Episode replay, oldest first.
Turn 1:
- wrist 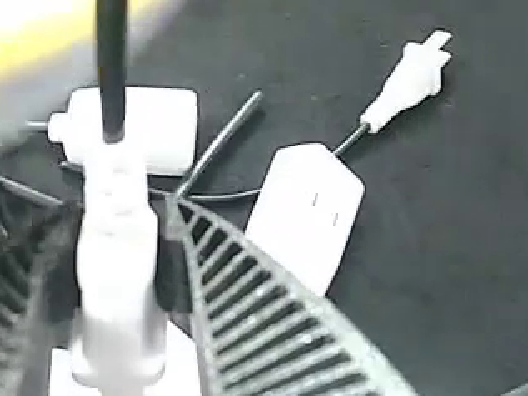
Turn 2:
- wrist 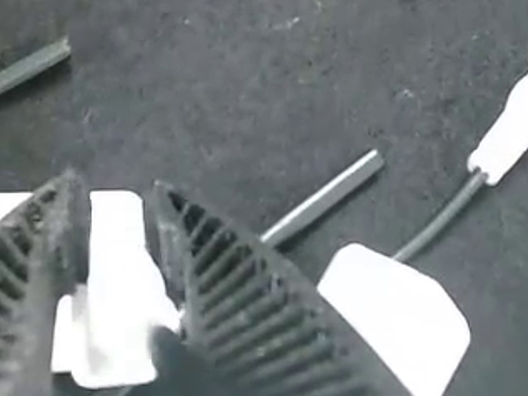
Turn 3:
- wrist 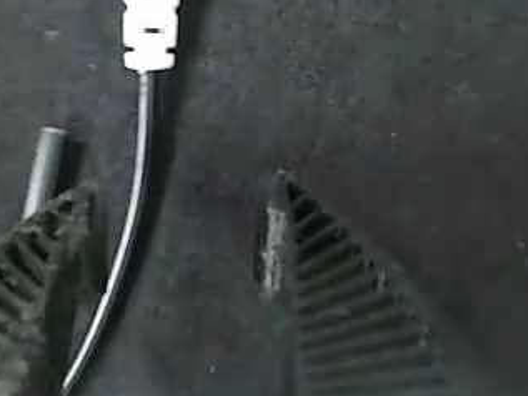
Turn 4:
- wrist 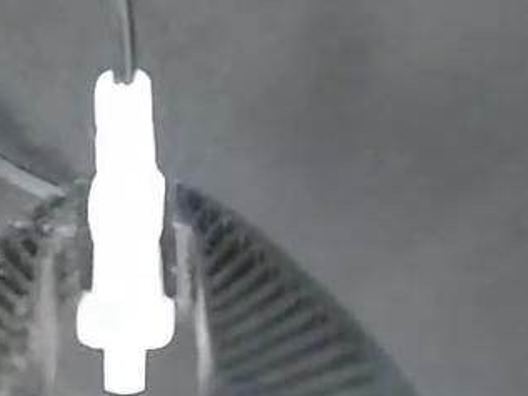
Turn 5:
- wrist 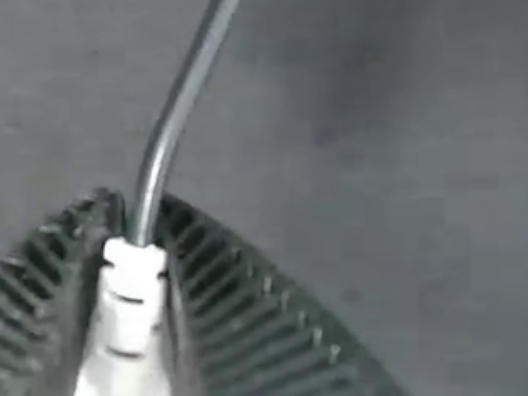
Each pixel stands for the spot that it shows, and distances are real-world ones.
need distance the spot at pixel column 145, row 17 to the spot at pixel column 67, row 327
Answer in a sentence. In the real scene, the spot at pixel column 145, row 17 and the spot at pixel column 67, row 327 are separated by 7.6 centimetres, point to point.
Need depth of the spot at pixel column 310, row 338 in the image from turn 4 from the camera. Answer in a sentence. From where the picture was taken, the spot at pixel column 310, row 338 in the image from turn 4 is about 9.7 centimetres away.
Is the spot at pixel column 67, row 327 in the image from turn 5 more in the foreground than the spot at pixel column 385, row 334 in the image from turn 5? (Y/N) Y
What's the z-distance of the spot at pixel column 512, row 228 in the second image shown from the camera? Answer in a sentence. The spot at pixel column 512, row 228 in the second image shown is at a depth of 18.3 centimetres.
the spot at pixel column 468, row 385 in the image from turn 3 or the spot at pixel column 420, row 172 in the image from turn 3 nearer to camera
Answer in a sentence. Weighing the spot at pixel column 468, row 385 in the image from turn 3 against the spot at pixel column 420, row 172 in the image from turn 3 for camera distance, the nearer is the spot at pixel column 468, row 385 in the image from turn 3.
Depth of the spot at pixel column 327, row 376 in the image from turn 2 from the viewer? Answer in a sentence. The photo places the spot at pixel column 327, row 376 in the image from turn 2 at a depth of 9.1 centimetres.
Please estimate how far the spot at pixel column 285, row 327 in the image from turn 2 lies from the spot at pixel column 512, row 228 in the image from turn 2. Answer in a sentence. The distance of the spot at pixel column 285, row 327 in the image from turn 2 from the spot at pixel column 512, row 228 in the image from turn 2 is about 10.1 centimetres.
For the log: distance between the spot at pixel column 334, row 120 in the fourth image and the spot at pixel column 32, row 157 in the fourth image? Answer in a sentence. Between the spot at pixel column 334, row 120 in the fourth image and the spot at pixel column 32, row 157 in the fourth image, the distance is 7.8 centimetres.
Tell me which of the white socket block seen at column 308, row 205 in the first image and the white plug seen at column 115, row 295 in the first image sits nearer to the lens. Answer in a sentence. Of the two, the white socket block seen at column 308, row 205 in the first image and the white plug seen at column 115, row 295 in the first image, the one nearest the camera is the white plug.
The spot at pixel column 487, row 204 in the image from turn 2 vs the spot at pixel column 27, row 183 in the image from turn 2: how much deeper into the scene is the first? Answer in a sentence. The distance from the camera to the spot at pixel column 487, row 204 in the image from turn 2 minus the distance to the spot at pixel column 27, row 183 in the image from turn 2 comes out to 2.7 centimetres.
